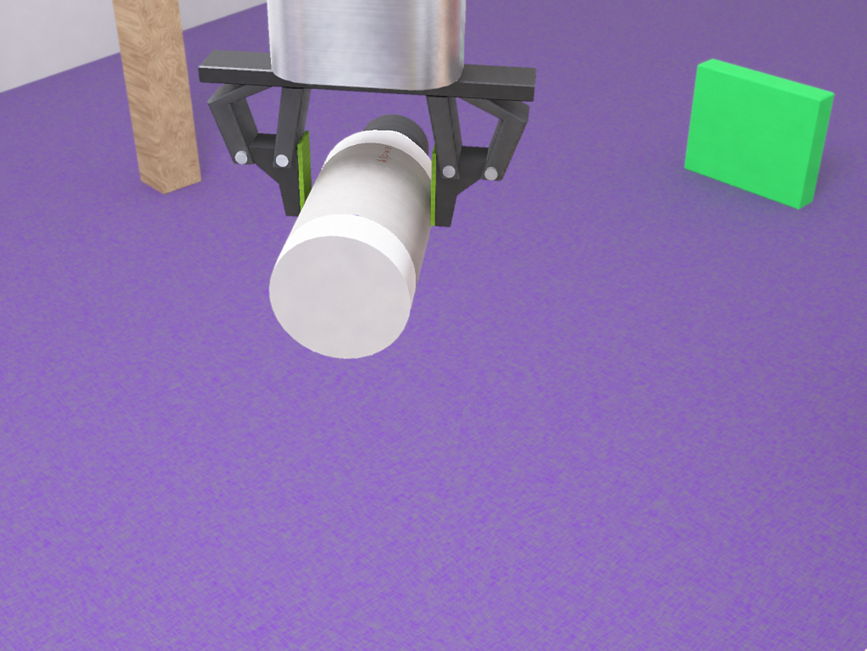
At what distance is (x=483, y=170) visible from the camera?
0.388 metres

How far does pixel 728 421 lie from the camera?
1.994 metres

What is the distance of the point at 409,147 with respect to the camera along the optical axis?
41.5 cm

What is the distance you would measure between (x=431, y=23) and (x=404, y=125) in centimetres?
10.0

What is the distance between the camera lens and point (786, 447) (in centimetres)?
193.2

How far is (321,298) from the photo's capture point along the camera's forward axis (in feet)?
1.178

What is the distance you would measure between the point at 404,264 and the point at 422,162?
0.073 metres

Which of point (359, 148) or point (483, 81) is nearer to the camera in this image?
point (483, 81)

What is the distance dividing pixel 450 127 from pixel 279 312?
0.087m

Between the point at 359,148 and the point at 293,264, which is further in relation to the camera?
the point at 359,148

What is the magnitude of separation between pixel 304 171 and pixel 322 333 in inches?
2.71

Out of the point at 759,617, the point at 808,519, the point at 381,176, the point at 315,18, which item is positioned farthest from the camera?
the point at 808,519

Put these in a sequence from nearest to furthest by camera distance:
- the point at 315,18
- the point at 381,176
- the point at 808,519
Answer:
the point at 315,18 < the point at 381,176 < the point at 808,519

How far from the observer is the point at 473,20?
159.31 inches

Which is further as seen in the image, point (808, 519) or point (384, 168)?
point (808, 519)

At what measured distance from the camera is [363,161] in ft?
1.294

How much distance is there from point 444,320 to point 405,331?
3.47 inches

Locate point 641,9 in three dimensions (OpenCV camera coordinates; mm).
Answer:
(792, -1202, 4158)

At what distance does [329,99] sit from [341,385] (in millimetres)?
1519

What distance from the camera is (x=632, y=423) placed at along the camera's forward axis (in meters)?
1.991

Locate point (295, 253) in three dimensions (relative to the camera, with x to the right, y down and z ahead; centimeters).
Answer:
(-4.5, -2.3, 35.1)

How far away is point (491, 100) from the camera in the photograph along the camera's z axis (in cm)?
37.4

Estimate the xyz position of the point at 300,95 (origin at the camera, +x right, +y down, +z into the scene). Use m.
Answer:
(-0.046, -0.080, 0.379)
